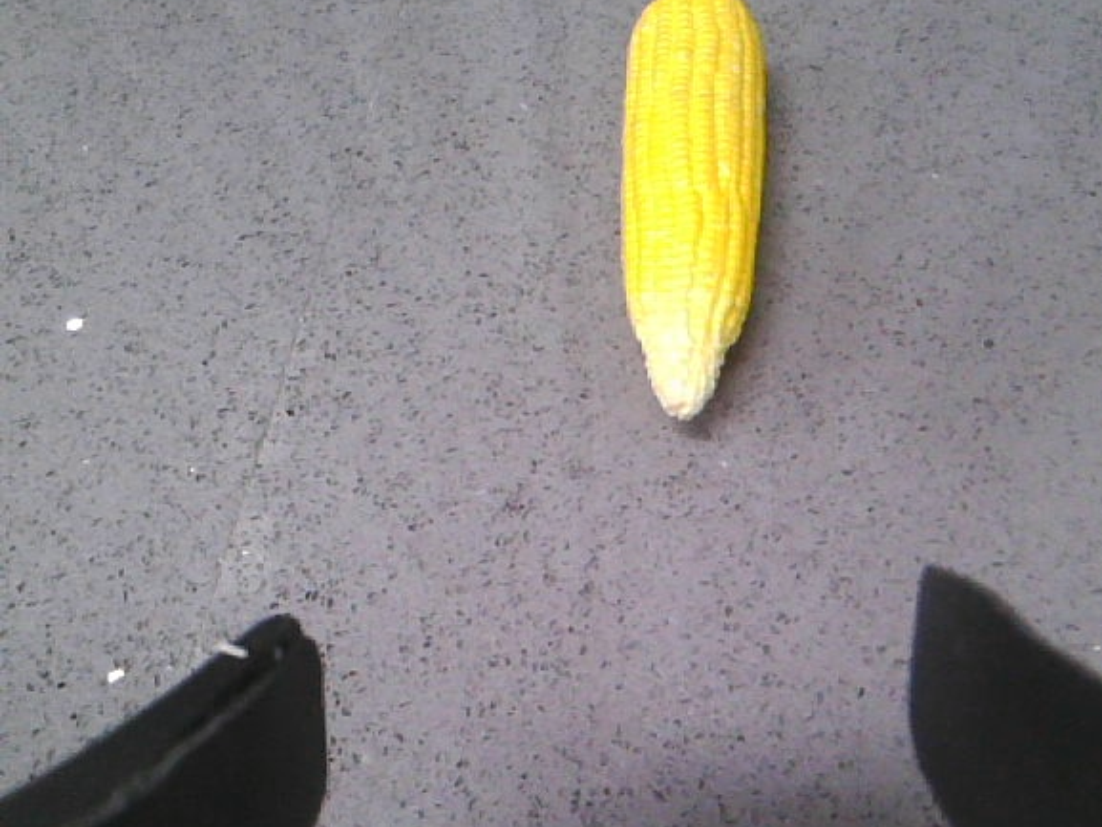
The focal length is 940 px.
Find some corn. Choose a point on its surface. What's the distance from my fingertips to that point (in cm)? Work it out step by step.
Where the fingertips would meet: at (629, 677), depth ~ 11.7 cm
Corn: at (694, 102), depth ~ 32.2 cm
Ahead = object depth - fingertip depth = 32.2 - 11.7 = 20.5 cm
Right of the fingertips ~ 2.7 cm
Down from the fingertips ~ -14.0 cm
Total distance = sqrt(ahead**2 + right**2 + down**2) = sqrt(20.5**2 + 2.7**2 + (-14.0)**2) = 25.0 cm
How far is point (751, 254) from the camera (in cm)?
30.9
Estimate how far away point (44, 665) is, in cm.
26.7
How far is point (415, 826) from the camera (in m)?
0.242
